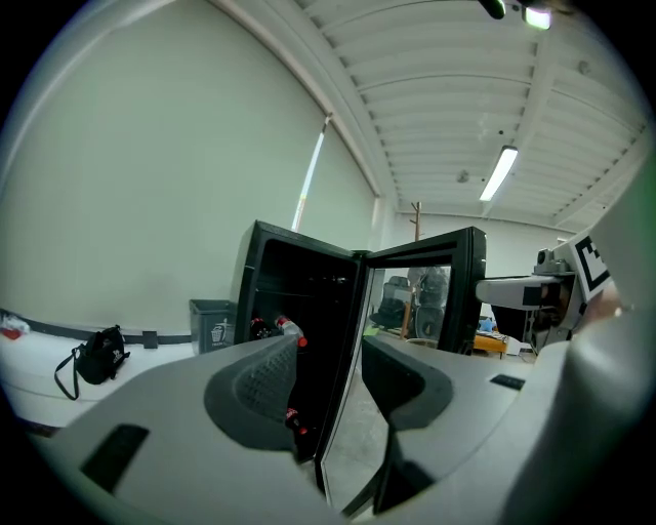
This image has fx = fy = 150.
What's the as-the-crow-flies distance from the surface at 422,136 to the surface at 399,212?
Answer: 204.8 cm
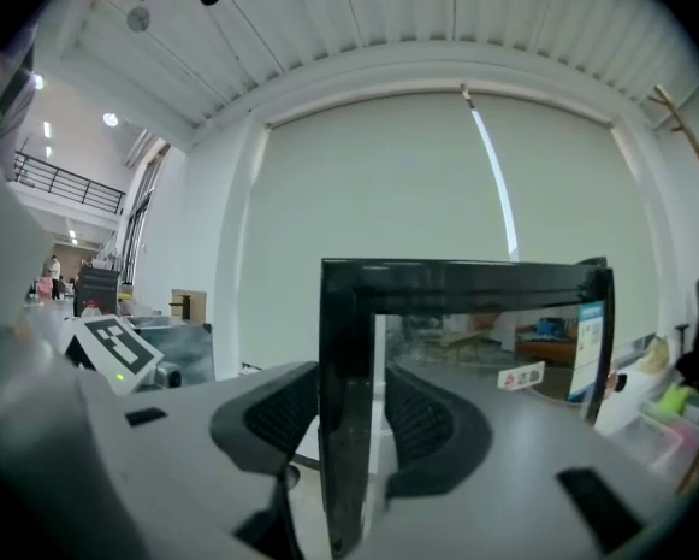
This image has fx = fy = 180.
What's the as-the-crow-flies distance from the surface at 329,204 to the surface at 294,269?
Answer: 46.0 cm
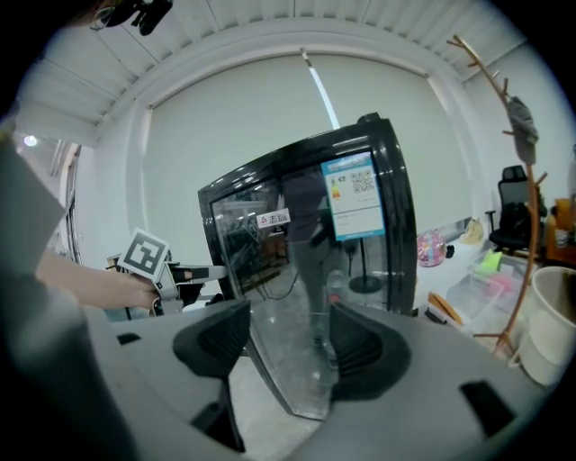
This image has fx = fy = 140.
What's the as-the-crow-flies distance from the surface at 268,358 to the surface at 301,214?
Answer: 38.3 cm
